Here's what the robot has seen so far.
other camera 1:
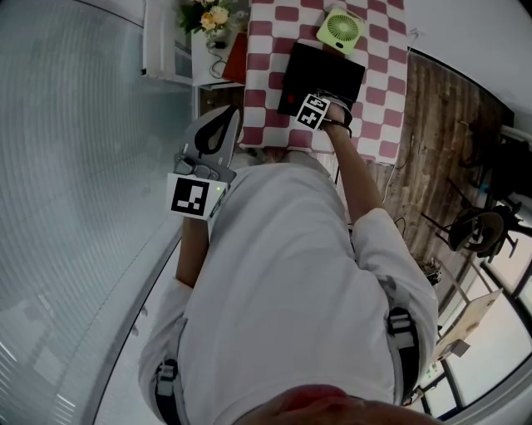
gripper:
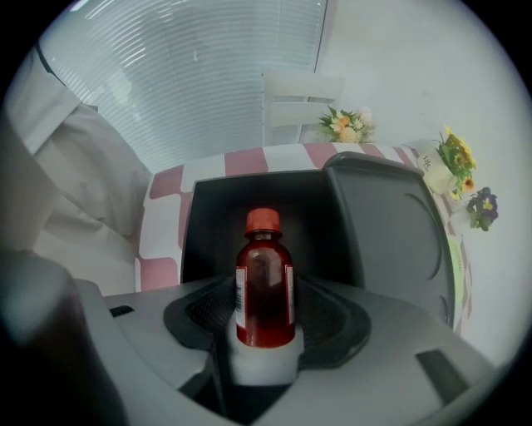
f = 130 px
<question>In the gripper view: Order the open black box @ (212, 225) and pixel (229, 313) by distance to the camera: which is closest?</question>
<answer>Pixel (229, 313).</answer>
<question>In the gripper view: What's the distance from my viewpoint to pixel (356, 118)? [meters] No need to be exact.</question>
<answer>0.32 metres.</answer>
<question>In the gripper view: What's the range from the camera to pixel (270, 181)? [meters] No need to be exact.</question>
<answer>0.11 metres.</answer>
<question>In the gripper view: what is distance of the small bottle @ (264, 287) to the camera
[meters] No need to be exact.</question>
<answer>0.06 metres.</answer>
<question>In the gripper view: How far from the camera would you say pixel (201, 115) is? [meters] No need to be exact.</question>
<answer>0.39 metres.</answer>
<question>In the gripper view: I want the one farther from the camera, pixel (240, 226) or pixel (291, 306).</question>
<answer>Pixel (240, 226).</answer>
